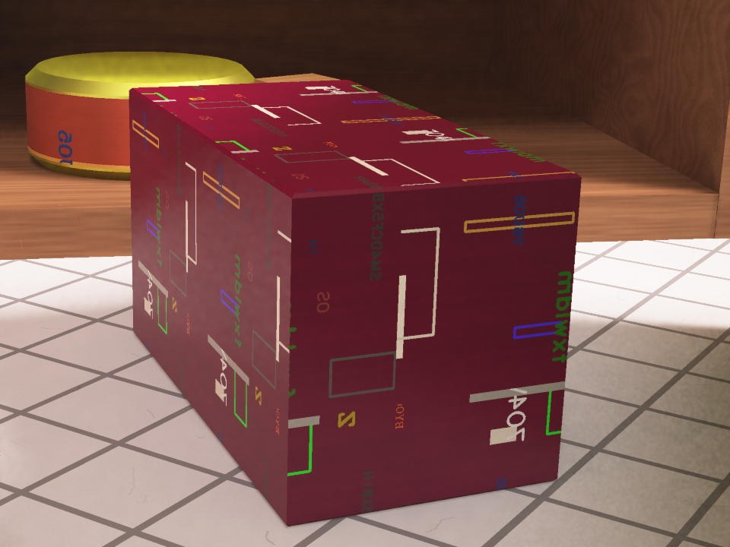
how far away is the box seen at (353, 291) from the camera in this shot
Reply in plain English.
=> Seen from the camera, the box seen at (353, 291) lies at a depth of 26.9cm.
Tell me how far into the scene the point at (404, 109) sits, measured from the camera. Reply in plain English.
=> The point at (404, 109) sits 34.7cm from the camera.
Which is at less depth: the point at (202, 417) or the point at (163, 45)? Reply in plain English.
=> Out of the point at (202, 417) and the point at (163, 45), closest to the camera is the point at (202, 417).
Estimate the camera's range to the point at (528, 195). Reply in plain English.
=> The point at (528, 195) is at a depth of 27.9cm.
